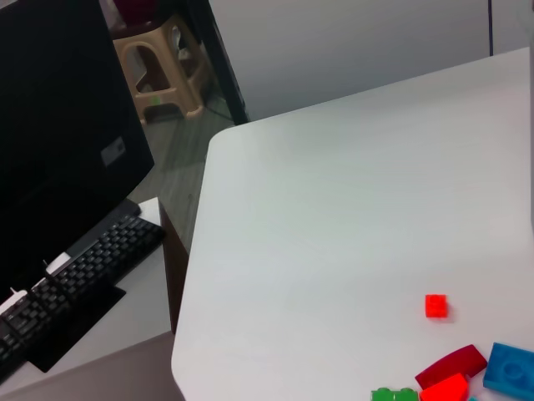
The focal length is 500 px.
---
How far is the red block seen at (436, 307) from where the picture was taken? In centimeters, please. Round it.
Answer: 39 cm
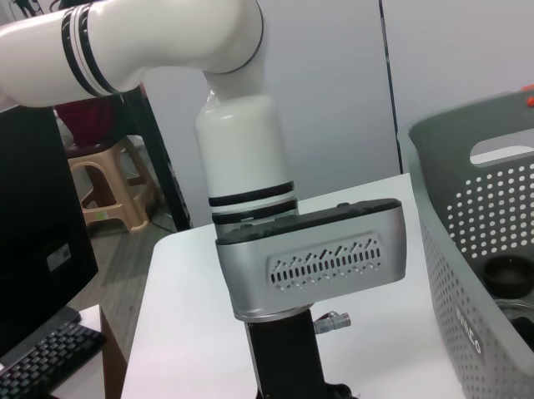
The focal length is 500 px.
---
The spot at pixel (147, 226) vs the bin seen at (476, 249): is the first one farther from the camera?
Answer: yes
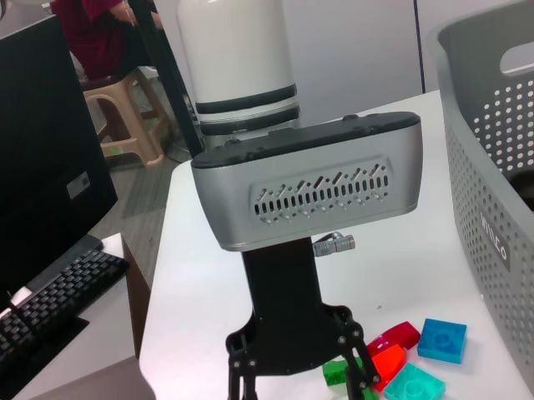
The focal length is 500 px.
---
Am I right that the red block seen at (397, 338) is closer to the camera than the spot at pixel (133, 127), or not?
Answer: yes
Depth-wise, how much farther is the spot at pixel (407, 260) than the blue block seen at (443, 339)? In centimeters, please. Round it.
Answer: 9 cm
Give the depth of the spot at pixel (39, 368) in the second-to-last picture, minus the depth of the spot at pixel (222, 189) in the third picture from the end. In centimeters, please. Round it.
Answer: 23 cm
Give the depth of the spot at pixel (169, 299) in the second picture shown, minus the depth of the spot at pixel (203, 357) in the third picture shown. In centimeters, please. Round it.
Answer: 18 cm
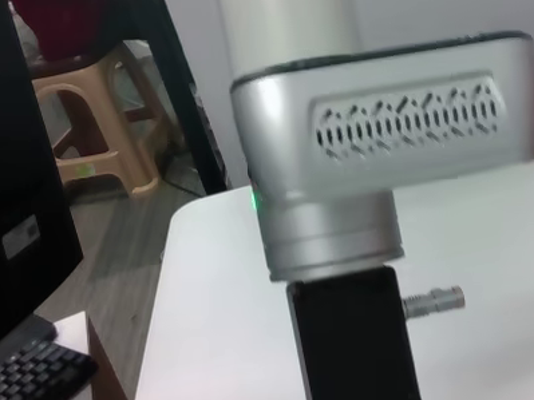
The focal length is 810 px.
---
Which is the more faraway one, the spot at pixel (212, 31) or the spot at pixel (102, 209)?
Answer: the spot at pixel (102, 209)
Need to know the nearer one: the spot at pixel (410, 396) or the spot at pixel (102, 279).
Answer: the spot at pixel (410, 396)
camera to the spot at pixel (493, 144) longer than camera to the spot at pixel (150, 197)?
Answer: no
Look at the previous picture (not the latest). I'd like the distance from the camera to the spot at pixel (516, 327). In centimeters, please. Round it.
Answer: 34 cm
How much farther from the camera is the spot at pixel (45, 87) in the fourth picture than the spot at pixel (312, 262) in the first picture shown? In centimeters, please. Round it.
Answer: 192 cm
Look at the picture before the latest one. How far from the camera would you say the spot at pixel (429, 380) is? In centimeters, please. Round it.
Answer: 36 cm
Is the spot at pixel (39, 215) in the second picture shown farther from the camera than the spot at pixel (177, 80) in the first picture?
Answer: no
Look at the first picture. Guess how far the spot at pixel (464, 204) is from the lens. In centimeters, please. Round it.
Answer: 48 cm
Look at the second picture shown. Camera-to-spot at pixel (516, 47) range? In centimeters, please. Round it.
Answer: 79 cm
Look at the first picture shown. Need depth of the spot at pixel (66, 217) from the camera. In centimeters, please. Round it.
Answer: 80 cm
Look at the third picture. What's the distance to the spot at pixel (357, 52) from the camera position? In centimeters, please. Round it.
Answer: 83 cm
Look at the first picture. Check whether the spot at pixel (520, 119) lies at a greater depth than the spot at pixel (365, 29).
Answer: no
